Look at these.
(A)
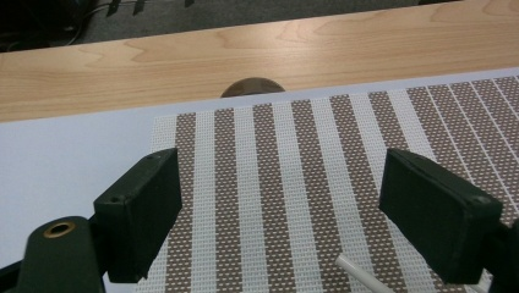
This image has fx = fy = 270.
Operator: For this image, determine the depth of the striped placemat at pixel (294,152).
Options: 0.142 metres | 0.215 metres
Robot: 0.142 metres
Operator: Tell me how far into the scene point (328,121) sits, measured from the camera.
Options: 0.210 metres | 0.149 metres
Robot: 0.149 metres
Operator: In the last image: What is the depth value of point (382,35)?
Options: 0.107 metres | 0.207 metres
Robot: 0.207 metres
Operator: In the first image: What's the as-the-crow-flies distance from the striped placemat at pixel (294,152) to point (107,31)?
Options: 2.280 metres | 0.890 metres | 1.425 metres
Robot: 1.425 metres
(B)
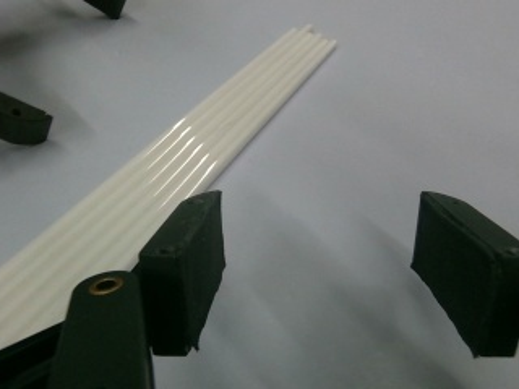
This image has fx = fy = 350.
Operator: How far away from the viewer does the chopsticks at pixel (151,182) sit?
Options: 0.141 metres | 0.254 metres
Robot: 0.141 metres
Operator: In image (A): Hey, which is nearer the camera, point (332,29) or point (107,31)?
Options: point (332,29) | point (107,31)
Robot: point (332,29)
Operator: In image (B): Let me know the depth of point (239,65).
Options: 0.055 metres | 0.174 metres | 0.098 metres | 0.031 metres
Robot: 0.174 metres
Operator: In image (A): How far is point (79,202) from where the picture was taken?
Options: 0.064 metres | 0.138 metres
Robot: 0.138 metres
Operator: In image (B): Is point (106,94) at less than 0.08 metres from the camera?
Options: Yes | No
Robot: No
